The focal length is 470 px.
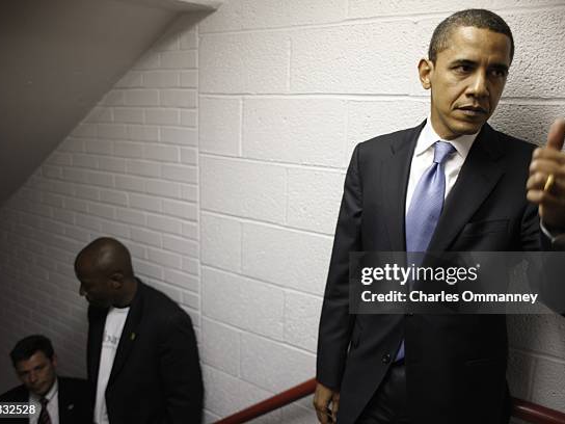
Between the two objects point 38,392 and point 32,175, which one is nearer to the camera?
point 38,392

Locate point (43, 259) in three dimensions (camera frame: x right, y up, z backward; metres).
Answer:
(-1.80, -0.36, -3.55)

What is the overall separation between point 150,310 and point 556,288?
199 centimetres

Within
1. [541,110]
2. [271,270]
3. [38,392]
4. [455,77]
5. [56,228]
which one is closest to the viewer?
[455,77]

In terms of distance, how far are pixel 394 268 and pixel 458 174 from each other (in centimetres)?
31

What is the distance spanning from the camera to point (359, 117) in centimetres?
175

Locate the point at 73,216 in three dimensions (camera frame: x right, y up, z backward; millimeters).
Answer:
(-1436, -32, -3238)

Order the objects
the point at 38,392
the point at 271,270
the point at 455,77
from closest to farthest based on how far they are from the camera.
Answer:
the point at 455,77, the point at 271,270, the point at 38,392

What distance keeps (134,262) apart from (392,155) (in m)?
1.98

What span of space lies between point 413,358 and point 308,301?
0.81 m

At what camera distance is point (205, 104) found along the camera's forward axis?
229cm

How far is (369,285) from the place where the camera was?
4.64ft

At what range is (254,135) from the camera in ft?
6.90

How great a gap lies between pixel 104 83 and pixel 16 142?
744 mm

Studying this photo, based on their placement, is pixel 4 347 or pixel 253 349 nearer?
pixel 253 349

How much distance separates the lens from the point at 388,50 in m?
1.64

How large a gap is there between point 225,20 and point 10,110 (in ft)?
4.49

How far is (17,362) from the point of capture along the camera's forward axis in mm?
2762

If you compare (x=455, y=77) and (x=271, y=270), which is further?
(x=271, y=270)

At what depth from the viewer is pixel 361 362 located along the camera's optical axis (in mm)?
1363

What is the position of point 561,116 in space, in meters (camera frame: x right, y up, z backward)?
(0.81, 0.28, -1.35)

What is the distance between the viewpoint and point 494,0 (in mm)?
1419

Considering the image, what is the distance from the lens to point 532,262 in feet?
3.73
